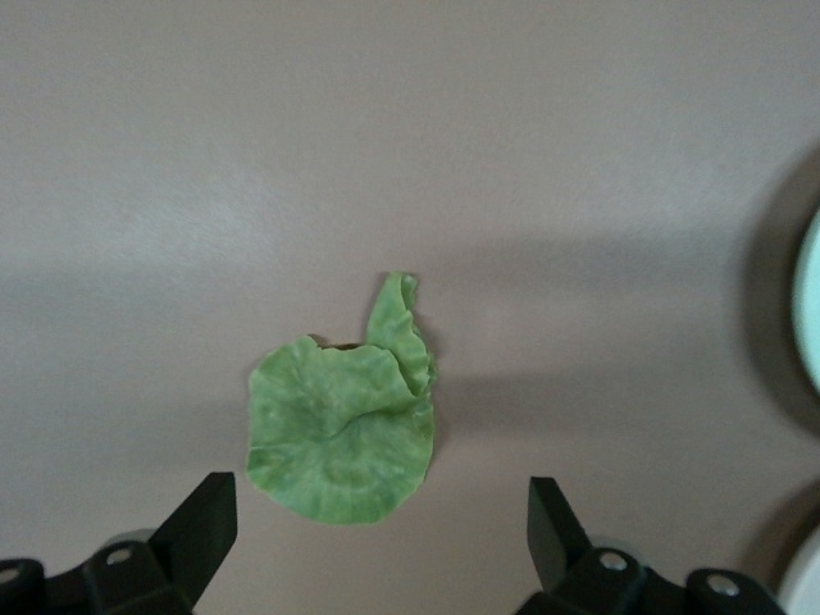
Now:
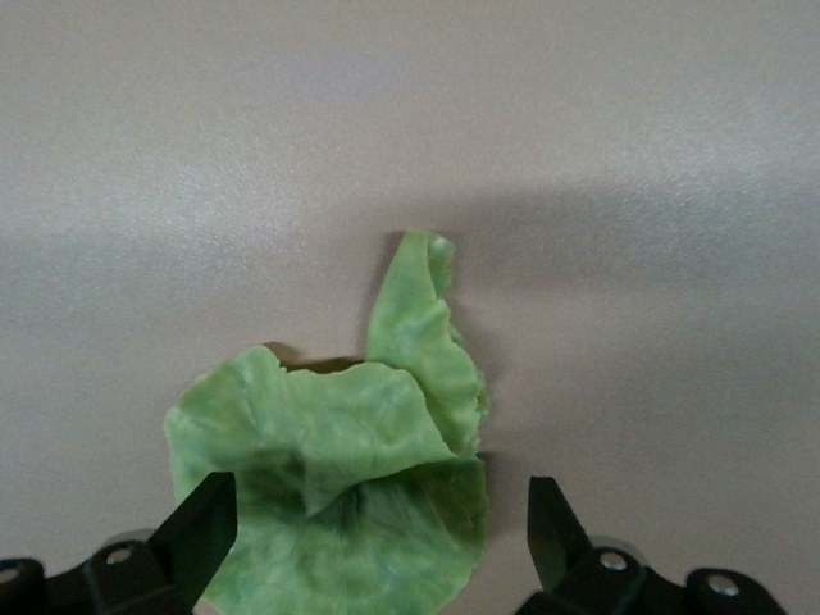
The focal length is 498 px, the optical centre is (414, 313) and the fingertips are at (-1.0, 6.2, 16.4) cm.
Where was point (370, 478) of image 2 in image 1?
[367, 411]
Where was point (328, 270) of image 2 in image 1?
[344, 293]
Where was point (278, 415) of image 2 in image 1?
[314, 375]
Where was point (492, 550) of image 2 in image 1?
[437, 460]
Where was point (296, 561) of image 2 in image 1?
[321, 465]
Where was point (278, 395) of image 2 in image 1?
[315, 363]
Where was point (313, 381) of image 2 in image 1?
[336, 354]
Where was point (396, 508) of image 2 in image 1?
[381, 430]
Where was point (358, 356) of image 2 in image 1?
[361, 342]
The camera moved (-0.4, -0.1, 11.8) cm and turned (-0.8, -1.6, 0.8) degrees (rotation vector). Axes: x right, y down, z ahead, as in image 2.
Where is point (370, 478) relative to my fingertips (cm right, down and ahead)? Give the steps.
Match in image 1: (367, 411)
Lens distortion: small
With the camera's turn undone = (367, 411) rotated by (0.8, 1.6, -0.8) degrees = (382, 404)
Parallax in y = 404 - 478 = -74 px
Pixels from centre = 404 - 313 = 91 px
Depth = (focal length * move down - pixels from centre * move ahead) / parallax = (498 * (-0.1) - 91 * 11.8) / (-74) = (-49.8 - 1073.8) / (-74) = -1123.6 / (-74) = 15.2 cm
Right of the camera = (x - centre x) * depth / focal length = (370 - 414) * 15.2 / 498 = -1.3 cm
Down from the camera = (y - centre y) * depth / focal length = (478 - 313) * 15.2 / 498 = 5.0 cm
From the fingertips = (right, down, depth) - fingertips = (-1.3, 5.0, 15.2) - (-1.0, 6.2, 16.4) = (-0.3, -1.2, -1.2) cm
Is that point where the fingertips would close? maybe
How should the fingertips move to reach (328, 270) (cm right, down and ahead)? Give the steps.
Match in image 1: (344, 293)
Lens distortion: small
With the camera's turn undone = (344, 293) rotated by (0.8, 1.6, -0.8) degrees = (358, 287)
Parallax in x = 358 - 328 = 30 px
Pixels from centre = 358 - 414 = -56 px
Depth = (focal length * move right - pixels from centre * move ahead) / parallax = (498 * (-0.4) - (-56) * 11.8) / 30 = (-199.2 - (-660.8)) / 30 = 461.6 / 30 = 15.4 cm
Right of the camera = (x - centre x) * depth / focal length = (328 - 414) * 15.4 / 498 = -2.7 cm
Down from the camera = (y - centre y) * depth / focal length = (270 - 313) * 15.4 / 498 = -1.3 cm
From the fingertips = (right, down, depth) - fingertips = (-2.7, -1.3, 15.4) - (-1.0, 6.2, 16.4) = (-1.7, -7.5, -1.0) cm
Is that point where the fingertips would close? no
